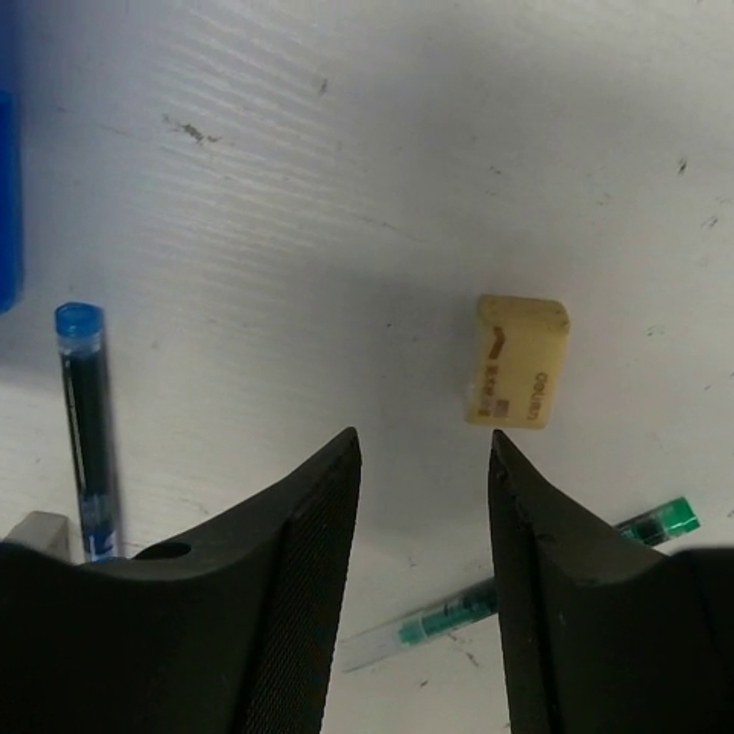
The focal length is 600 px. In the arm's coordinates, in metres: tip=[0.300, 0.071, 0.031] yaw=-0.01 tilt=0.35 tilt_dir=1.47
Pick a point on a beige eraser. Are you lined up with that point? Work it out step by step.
Beige eraser: at (519, 361)
Spot straight below the gripper: (423, 393)
Offset right in the image ≈ 0.024 m
Offset up in the image ≈ 0.017 m
Image right, in the arm's axes = (cos(yaw), sin(yaw)) = (cos(-0.01), sin(-0.01)) = (1.000, -0.010)
Image up, in the arm's axes = (-sin(yaw), cos(yaw)) = (0.010, 1.000)
Move = offset right × image right + offset up × image up = 0.024 × (1.000, -0.010) + 0.017 × (0.010, 1.000) = (0.024, 0.017) m
Goal = tip + move = (0.300, 0.071) + (0.024, 0.017) = (0.324, 0.088) m
Distance to move = √(0.024² + 0.017²) = 0.029 m
Lined up (within 0.02 m)? 0.029 ≥ 0.02, so no
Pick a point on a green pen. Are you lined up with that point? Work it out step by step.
Green pen: at (461, 612)
Spot straight below the gripper: (423, 393)
Offset right in the image ≈ 0.012 m
Offset up in the image ≈ -0.091 m
Image right, in the arm's axes = (cos(yaw), sin(yaw)) = (cos(-0.01), sin(-0.01)) = (1.000, -0.010)
Image up, in the arm's axes = (-sin(yaw), cos(yaw)) = (0.010, 1.000)
Move = offset right × image right + offset up × image up = 0.012 × (1.000, -0.010) + (-0.091) × (0.010, 1.000) = (0.011, -0.091) m
Goal = tip + move = (0.300, 0.071) + (0.011, -0.091) = (0.311, -0.020) m
Distance to move = √(0.011² + (-0.091)²) = 0.092 m
Lined up (within 0.02 m)? 0.092 ≥ 0.02, so no
